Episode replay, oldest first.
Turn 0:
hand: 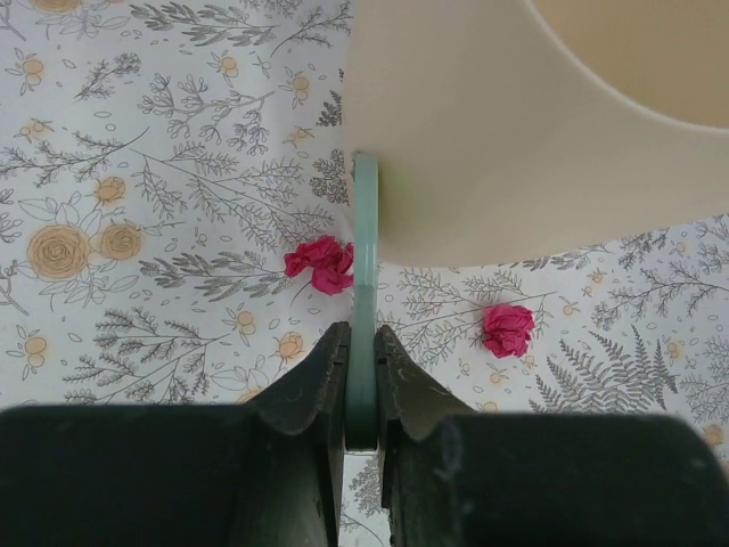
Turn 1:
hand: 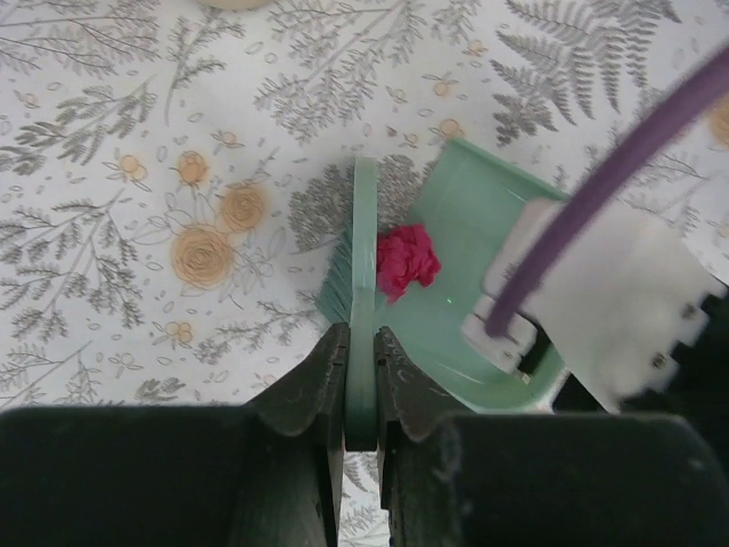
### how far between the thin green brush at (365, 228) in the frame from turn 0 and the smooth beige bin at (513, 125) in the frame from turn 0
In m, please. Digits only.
0.068

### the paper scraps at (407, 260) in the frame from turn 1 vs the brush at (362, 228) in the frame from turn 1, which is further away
paper scraps

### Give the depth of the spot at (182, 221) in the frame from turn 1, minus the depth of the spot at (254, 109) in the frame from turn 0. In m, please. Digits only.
-0.068

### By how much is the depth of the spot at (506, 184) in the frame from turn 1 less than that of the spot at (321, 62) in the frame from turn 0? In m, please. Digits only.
0.079

